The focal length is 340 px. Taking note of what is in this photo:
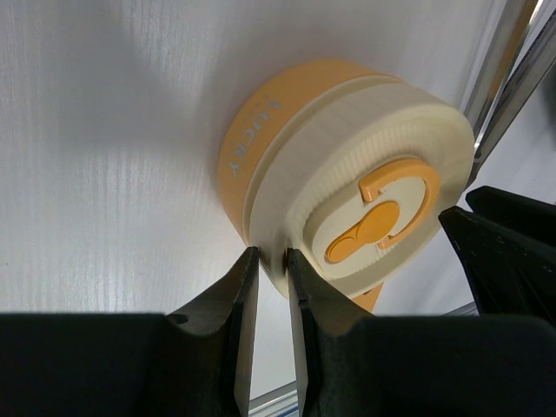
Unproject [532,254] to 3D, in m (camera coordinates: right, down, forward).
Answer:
(0.109, 0.018, 0.144)

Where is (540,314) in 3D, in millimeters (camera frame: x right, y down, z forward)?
(118, 47, 151)

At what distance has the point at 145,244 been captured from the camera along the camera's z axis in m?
0.185

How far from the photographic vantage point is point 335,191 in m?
0.138

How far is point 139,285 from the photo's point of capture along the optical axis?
0.200m

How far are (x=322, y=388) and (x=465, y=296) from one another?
682 millimetres

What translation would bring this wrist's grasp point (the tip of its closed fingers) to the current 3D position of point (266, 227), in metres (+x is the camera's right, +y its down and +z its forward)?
(-0.003, -0.013, -0.010)

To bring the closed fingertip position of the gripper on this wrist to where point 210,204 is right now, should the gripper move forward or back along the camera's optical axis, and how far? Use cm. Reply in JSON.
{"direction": "forward", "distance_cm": 4.3}

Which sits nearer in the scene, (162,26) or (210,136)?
(162,26)

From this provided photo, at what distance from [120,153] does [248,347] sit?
0.108 metres

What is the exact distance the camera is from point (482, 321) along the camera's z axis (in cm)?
3.4

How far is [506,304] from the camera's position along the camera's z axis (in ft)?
0.536

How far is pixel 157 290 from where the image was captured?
0.210 m

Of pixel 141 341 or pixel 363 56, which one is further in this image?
pixel 363 56

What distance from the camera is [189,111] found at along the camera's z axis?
0.156 m

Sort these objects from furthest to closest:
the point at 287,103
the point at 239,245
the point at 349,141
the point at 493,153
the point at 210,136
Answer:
the point at 493,153
the point at 239,245
the point at 210,136
the point at 287,103
the point at 349,141

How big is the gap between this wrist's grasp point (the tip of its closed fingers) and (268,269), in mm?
8

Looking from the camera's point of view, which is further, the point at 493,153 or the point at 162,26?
the point at 493,153

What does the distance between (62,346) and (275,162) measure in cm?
10.9

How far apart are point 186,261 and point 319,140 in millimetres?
123

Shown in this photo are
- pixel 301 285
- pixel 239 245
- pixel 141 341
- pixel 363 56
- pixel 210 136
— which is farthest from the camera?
pixel 239 245

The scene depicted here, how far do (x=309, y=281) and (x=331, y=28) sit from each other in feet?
0.433

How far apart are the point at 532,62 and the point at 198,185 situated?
0.263m

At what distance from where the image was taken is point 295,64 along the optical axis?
6.69 inches

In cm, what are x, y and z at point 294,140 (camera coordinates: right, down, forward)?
(0.6, -2.8, 13.2)

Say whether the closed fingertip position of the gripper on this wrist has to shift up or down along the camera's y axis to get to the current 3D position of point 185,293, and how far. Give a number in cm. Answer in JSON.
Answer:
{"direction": "down", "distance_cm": 3.5}

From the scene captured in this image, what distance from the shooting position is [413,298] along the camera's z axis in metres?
0.477
